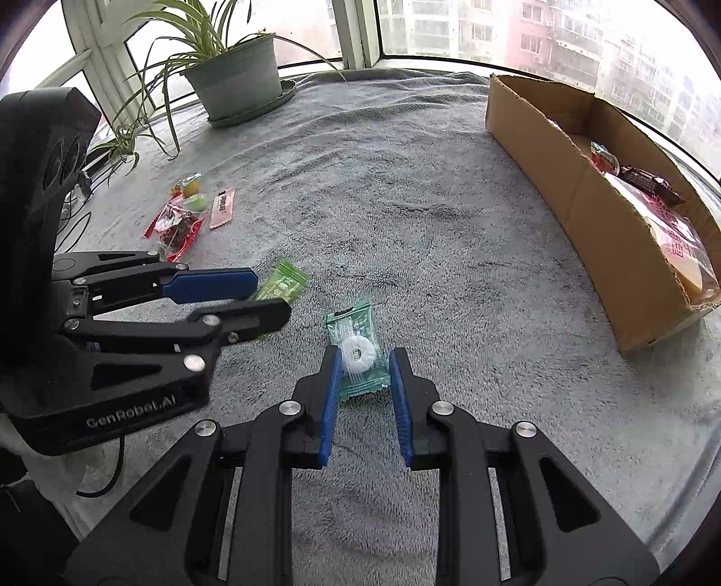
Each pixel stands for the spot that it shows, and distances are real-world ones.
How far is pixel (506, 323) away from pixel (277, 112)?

36.6 centimeters

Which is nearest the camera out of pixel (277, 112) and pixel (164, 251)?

pixel (164, 251)

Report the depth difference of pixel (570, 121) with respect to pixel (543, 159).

5.6 centimeters

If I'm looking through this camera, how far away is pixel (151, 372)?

6.3 centimeters

